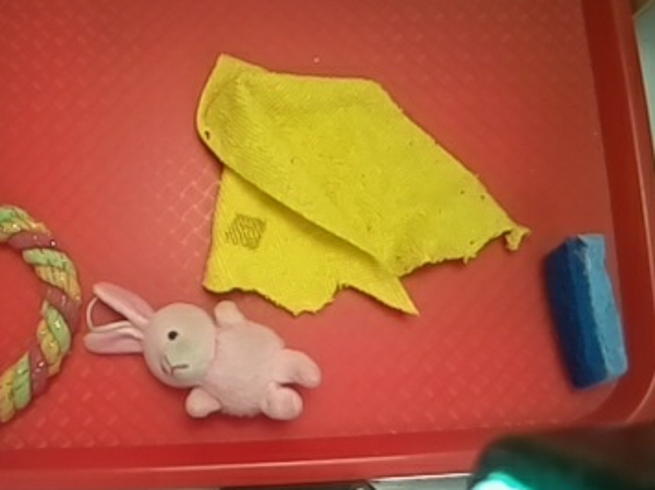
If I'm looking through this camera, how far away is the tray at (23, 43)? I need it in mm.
About 294 millimetres
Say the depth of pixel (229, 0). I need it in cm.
About 31.2 centimetres
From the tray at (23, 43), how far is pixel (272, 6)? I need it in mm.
About 126 millimetres
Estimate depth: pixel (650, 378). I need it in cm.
About 28.9 centimetres
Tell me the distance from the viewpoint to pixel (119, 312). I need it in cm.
About 26.5 centimetres
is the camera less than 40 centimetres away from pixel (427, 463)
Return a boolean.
True
